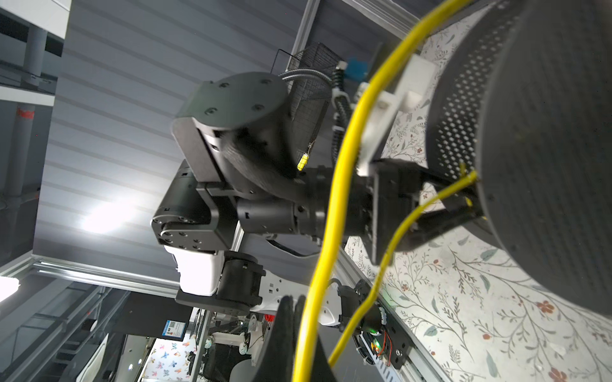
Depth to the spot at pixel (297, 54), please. 0.644 meters or so.
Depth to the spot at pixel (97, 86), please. 0.571 meters or so.
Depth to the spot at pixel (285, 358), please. 0.062 meters or so.
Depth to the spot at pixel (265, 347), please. 0.066 meters or so.
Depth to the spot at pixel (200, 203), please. 0.181 meters or so.
